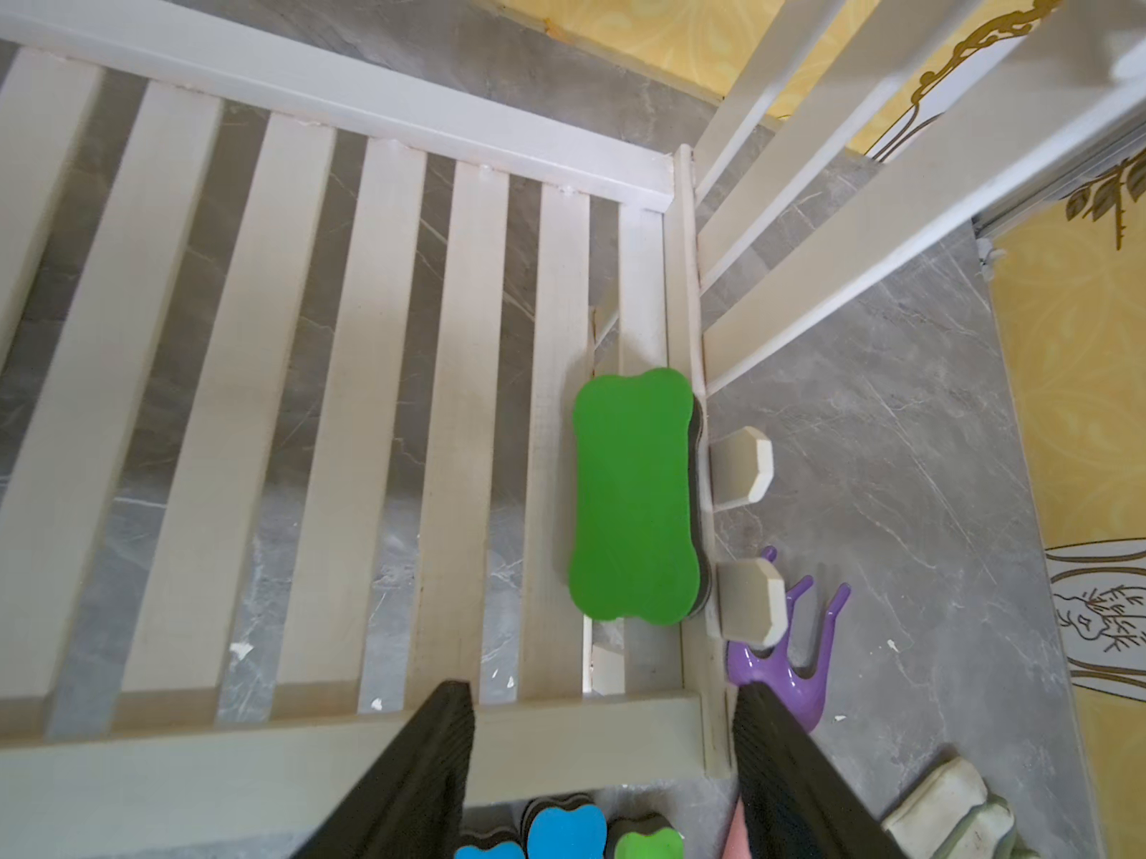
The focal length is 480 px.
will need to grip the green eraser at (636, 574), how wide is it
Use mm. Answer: 34
